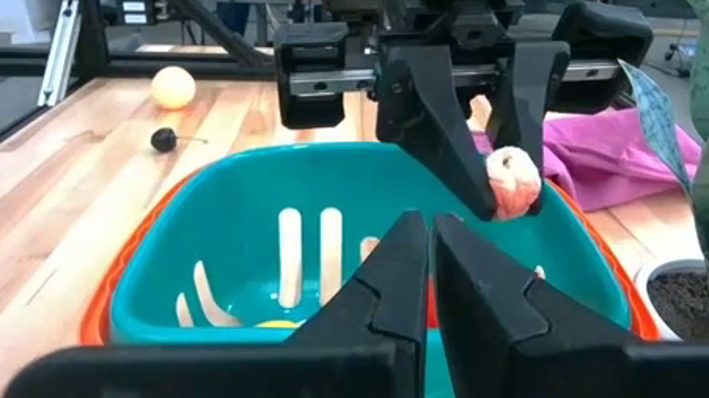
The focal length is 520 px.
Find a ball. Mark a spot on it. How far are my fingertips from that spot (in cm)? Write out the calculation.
Where the fingertips would meet: pixel (440, 235), depth: about 10.9 cm
Ball: pixel (172, 85), depth: about 61.6 cm
Ahead = object depth - fingertip depth = 61.6 - 10.9 = 50.7 cm
Right of the fingertips: about -27.3 cm
Down from the fingertips: about -9.3 cm
Distance = sqrt(ahead^2 + right^2 + down^2) = sqrt(50.7^2 + (-27.3)^2 + (-9.3)^2) = 58.3 cm
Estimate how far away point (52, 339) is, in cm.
29.9
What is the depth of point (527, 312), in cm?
6.5
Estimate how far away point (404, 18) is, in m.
0.247
